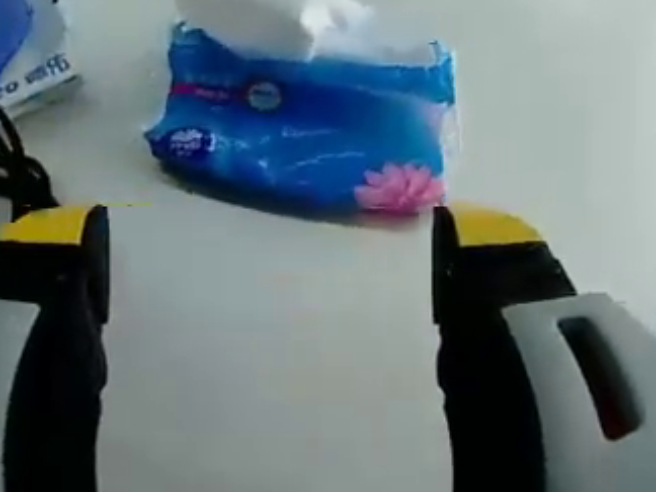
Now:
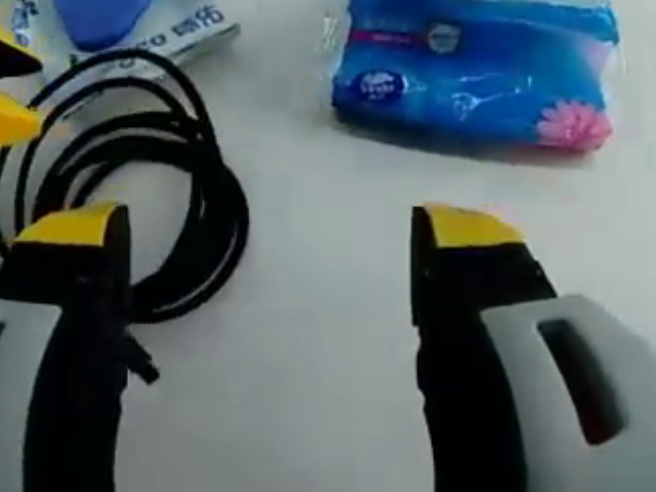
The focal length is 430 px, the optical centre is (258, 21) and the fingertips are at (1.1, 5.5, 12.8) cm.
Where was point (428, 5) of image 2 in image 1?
[243, 64]
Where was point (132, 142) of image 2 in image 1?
out of view
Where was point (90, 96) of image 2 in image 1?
out of view
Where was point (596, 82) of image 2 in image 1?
[434, 143]
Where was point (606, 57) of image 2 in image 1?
[441, 119]
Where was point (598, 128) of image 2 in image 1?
[429, 193]
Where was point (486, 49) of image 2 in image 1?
[308, 108]
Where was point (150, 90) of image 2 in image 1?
out of view
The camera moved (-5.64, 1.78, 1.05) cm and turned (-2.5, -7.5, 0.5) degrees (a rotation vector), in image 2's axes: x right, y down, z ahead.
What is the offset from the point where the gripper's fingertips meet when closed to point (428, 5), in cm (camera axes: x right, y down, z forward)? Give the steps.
In image 1: (243, 64)
Lens distortion: too large to triangulate
Depth by eye ≈ 18.5 cm
Right of the camera ≈ 7.7 cm
Down from the camera ≈ -0.8 cm
From the fingertips = (right, down, depth) − fingertips = (7.7, -0.8, 18.5) − (1.1, 5.5, 12.8) = (6.6, -6.3, 5.7) cm
If I closed now, would that point be between the fingertips? no
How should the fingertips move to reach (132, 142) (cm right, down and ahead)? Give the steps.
In image 1: out of view, so can't triangulate
Depth by eye ≈ 18.9 cm
Right of the camera ≈ -5.9 cm
Down from the camera ≈ 5.7 cm
From the fingertips = (right, down, depth) − fingertips = (-5.9, 5.7, 18.9) − (1.1, 5.5, 12.8) = (-7.0, 0.2, 6.1) cm
If I closed now, would that point be between the fingertips? no
